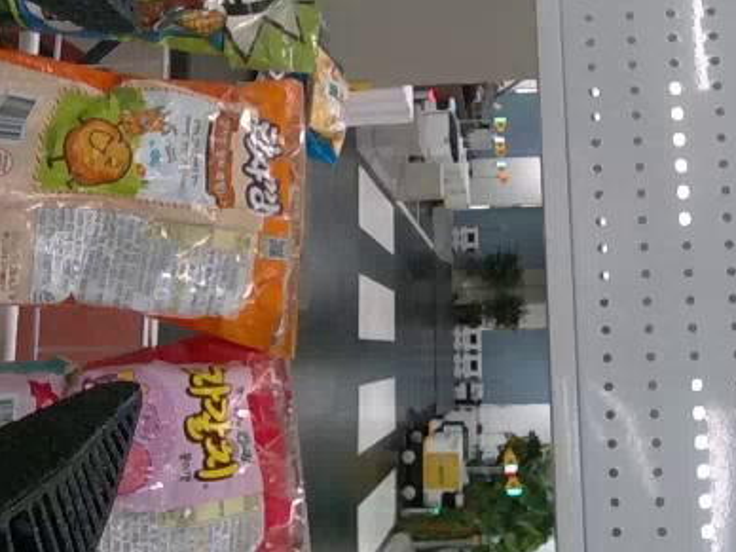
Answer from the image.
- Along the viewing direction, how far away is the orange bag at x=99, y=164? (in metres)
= 0.399
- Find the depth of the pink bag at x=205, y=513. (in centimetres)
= 41.4
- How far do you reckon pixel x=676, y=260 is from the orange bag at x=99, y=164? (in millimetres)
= 323
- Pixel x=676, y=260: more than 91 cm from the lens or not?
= no
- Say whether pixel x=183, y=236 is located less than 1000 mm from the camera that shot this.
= yes
